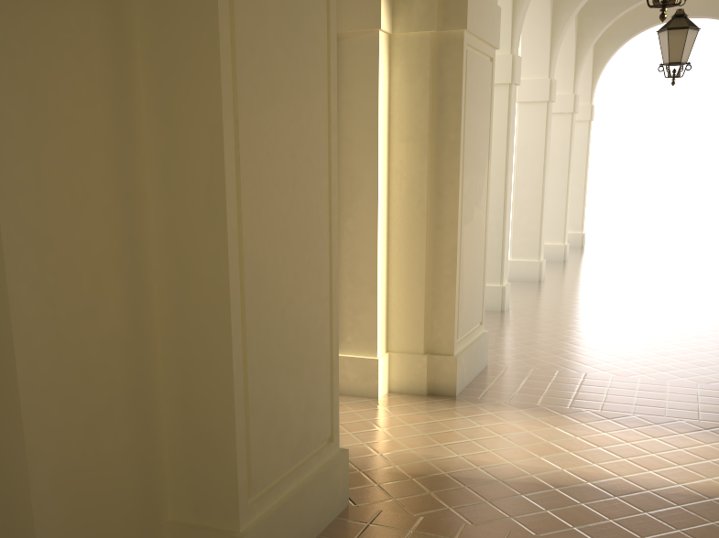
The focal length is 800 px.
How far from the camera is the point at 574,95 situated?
20019 mm

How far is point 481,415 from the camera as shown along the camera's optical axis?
7.66 meters

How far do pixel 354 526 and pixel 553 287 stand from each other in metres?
11.6

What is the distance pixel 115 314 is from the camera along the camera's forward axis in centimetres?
389

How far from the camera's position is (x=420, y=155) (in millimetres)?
8138

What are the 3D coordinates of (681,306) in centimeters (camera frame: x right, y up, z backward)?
(551, -65, -1390)

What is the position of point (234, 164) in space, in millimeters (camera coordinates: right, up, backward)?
(-613, 507, -4035)

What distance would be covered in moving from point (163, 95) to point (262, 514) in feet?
7.51

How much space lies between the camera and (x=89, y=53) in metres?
3.70

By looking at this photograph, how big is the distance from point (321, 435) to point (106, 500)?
1.68 meters

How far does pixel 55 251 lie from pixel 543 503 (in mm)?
3783

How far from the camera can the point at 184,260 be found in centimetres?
409

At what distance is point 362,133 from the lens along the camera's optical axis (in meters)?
8.01

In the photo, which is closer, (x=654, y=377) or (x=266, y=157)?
(x=266, y=157)

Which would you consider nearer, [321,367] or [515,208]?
[321,367]

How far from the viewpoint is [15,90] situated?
130 inches

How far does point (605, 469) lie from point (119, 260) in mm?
4219

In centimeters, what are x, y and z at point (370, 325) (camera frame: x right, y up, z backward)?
(11, -58, -821)

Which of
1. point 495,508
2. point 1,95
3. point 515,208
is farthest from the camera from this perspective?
point 515,208

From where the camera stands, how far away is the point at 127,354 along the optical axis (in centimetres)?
398

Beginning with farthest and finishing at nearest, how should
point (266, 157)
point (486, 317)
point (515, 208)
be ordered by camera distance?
point (515, 208) → point (486, 317) → point (266, 157)

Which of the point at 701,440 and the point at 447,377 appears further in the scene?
the point at 447,377

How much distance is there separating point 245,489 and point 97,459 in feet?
2.77
